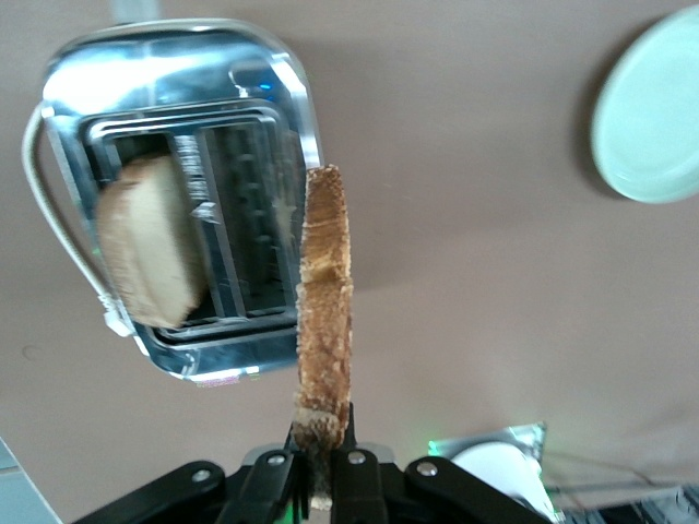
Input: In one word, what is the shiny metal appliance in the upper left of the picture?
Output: Toaster
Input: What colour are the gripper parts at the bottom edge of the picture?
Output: Mostly black
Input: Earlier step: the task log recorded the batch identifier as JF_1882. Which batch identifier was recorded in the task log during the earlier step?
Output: The recorded batch identifier was JF_1882.
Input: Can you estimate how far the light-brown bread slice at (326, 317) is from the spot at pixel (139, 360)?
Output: 19.2 inches
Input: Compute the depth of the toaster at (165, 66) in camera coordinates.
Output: 9.0 inches
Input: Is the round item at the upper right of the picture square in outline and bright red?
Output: No, it is round and pale green.
